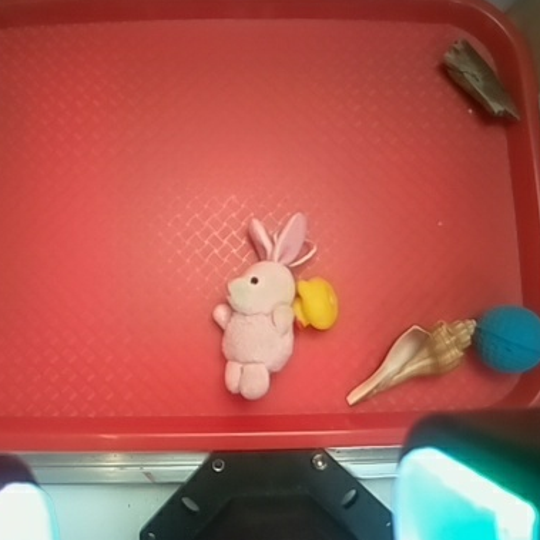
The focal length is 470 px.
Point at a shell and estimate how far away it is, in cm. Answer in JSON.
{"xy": [416, 356], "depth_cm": 30.4}
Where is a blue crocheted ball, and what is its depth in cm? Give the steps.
Location: (510, 339)
Edge pixels: (511, 305), (511, 374)
Size in pixels = 374 - 305 = 69 px
Real size: about 4.5 cm
Distance = focal length * real size / size in pixels = 470 * 4.5 / 69 = 30.7 cm
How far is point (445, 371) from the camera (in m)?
0.303
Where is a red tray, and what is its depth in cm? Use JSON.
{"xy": [84, 183], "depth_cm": 32.7}
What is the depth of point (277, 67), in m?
0.336
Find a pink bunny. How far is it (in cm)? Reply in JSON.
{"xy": [264, 315], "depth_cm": 30.1}
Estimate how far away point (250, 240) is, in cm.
32.5
